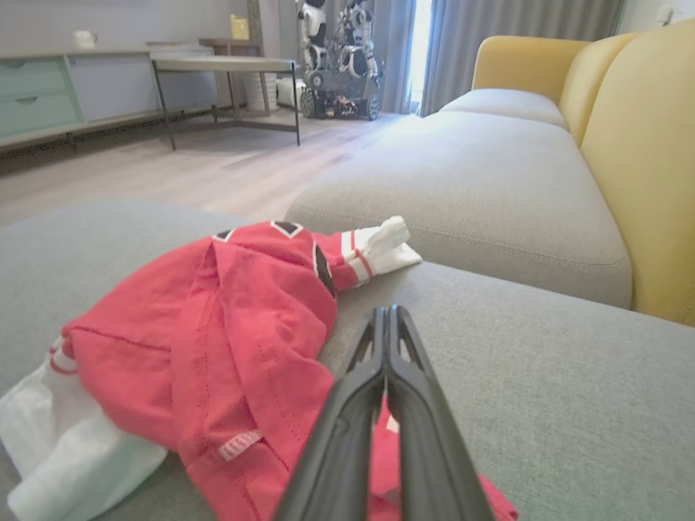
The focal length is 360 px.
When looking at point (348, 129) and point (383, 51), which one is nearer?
point (348, 129)

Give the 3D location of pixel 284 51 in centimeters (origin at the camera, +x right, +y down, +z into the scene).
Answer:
(-60.3, -202.5, 366.8)

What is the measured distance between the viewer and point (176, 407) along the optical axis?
5.93 inches

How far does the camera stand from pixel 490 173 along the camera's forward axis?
662 millimetres

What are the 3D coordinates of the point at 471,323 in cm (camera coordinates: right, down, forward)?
(9.7, 4.9, 26.7)

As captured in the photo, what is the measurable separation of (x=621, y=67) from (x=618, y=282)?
0.85 meters

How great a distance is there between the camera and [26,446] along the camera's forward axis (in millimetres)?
176

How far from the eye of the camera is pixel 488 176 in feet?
2.09

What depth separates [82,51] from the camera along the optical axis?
6.270ft

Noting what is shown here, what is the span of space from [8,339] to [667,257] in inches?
26.46

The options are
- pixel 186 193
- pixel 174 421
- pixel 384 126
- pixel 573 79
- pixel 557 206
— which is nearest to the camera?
pixel 174 421

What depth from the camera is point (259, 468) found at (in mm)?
135

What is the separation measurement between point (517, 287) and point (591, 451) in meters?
0.18

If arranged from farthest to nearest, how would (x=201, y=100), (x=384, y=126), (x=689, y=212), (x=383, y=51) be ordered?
(x=383, y=51), (x=384, y=126), (x=201, y=100), (x=689, y=212)

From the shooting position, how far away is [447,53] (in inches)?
126.69

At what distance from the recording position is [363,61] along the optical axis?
3.14 meters

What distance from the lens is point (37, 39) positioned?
2.03m

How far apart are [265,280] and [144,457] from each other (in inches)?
3.89

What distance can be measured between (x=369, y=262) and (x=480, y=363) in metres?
0.11

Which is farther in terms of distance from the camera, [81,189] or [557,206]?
[81,189]

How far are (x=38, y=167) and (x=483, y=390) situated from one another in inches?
94.27

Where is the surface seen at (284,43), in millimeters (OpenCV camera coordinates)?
(-591, -2079, 3638)
